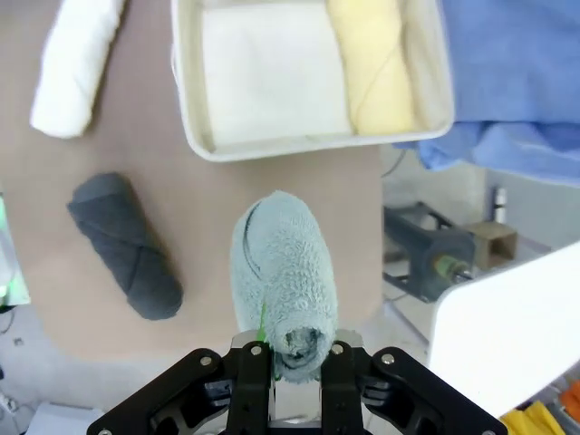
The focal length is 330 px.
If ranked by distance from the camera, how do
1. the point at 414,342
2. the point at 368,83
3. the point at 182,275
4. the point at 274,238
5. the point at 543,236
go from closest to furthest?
the point at 274,238 < the point at 368,83 < the point at 182,275 < the point at 414,342 < the point at 543,236

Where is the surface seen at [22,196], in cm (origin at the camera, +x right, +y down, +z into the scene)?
(-41.2, -4.5, 38.3)

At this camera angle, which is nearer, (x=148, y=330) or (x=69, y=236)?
(x=69, y=236)

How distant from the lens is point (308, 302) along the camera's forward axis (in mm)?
119

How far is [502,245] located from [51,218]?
1.799 m

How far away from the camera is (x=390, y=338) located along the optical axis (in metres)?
1.708

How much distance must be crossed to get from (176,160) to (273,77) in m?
0.172

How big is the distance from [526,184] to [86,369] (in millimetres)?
2749

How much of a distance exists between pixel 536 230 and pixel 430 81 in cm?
203.4

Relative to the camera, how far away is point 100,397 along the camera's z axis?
57.37 inches

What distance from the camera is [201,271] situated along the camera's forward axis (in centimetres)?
47.1

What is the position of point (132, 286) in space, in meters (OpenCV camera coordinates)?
(-0.199, 0.077, 0.378)

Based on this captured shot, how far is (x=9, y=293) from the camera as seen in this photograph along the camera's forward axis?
0.529 metres

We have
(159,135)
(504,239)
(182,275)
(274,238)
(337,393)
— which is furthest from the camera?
(504,239)

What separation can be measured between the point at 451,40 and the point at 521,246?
5.167ft

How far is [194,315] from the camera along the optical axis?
1.601 feet

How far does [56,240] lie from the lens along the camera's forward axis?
414 mm

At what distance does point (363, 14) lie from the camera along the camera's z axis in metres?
0.332

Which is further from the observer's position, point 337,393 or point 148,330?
point 148,330

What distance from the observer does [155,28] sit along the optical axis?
1.194 ft

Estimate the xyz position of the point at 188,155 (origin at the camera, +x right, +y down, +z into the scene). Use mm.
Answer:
(-138, -94, 423)

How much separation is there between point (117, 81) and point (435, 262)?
1.105 meters
